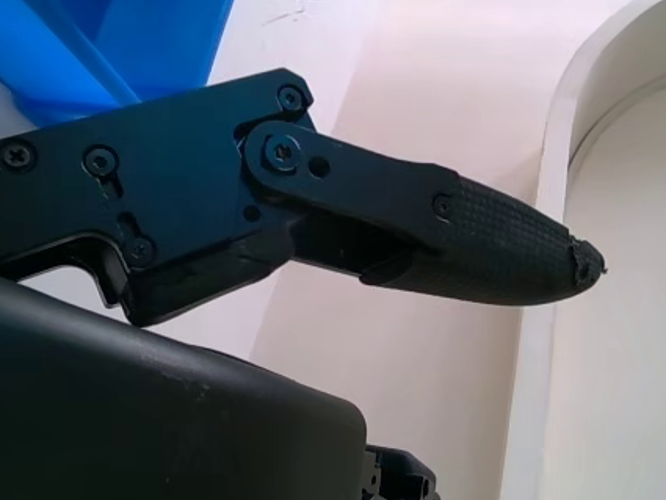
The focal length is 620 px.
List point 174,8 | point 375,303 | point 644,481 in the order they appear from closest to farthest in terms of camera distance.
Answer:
point 174,8, point 644,481, point 375,303

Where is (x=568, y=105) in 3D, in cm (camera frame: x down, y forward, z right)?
(-20.9, 89.5, 34.1)

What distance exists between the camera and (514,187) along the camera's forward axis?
1027 mm

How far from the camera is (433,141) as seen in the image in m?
1.097

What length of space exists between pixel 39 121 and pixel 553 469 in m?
0.769

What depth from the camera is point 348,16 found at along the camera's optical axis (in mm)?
746

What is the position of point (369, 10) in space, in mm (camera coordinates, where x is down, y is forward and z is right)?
(-317, 814, 47)

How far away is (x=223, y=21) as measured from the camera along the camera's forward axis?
330 millimetres

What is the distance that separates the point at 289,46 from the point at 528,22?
2.272 feet

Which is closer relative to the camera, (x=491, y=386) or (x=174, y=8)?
(x=174, y=8)

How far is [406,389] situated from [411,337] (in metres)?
0.078

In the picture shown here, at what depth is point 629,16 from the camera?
915 mm

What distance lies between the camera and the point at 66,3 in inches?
12.25

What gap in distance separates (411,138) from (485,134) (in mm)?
129

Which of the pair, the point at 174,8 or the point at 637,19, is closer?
the point at 174,8

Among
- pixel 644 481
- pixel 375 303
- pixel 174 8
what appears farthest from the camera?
pixel 375 303

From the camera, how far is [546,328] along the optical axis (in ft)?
2.593

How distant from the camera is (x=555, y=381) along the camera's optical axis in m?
0.872

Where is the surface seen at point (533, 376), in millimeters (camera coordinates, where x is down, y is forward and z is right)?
(158, 770, 250)

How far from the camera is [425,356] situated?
92.8 cm

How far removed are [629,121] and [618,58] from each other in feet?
0.368

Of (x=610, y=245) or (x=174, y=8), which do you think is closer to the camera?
(x=174, y=8)

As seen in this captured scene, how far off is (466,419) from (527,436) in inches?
5.87
